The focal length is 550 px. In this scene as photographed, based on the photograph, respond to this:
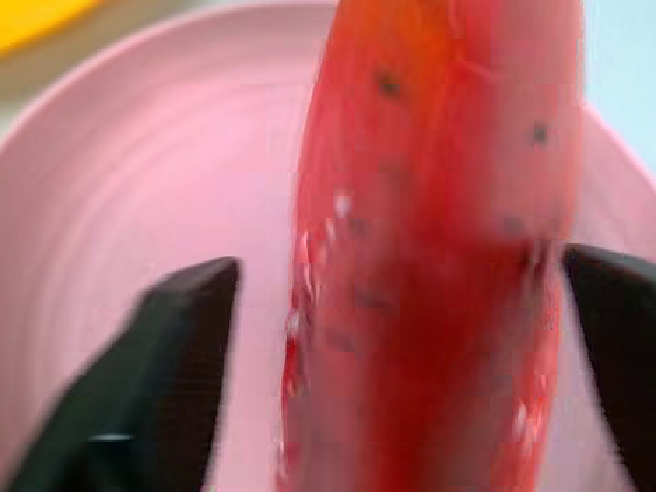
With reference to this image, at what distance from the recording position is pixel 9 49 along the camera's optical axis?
164 millimetres

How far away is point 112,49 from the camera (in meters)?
0.145

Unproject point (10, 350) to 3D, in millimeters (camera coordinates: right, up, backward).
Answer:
(-72, -24, -127)

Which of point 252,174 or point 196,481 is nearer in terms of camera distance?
point 196,481

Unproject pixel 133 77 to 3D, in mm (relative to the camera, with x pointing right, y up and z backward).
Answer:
(-53, 46, -151)

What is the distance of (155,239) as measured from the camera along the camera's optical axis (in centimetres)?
14.9

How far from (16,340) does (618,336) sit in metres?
0.124

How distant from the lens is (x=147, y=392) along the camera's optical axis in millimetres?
64

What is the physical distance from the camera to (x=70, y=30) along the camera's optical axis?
16.9cm

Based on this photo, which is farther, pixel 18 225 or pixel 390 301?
pixel 18 225

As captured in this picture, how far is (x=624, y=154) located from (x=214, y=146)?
120 mm

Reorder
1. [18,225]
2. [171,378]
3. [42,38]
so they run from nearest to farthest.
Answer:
[171,378] < [18,225] < [42,38]

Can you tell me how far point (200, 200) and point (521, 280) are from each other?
9.5 centimetres

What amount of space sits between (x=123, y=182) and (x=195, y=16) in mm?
51

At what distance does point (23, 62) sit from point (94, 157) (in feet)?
0.143

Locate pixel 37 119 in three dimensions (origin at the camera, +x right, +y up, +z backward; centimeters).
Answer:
(-7.0, 3.1, -13.4)

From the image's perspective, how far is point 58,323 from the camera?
0.135m

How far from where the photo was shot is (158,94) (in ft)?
0.513

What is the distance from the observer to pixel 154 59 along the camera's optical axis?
153 mm

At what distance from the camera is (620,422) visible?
0.257ft

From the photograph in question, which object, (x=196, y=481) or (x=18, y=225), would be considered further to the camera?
(x=18, y=225)

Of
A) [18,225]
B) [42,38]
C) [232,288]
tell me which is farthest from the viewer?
[42,38]

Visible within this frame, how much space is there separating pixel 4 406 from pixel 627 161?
0.174 m
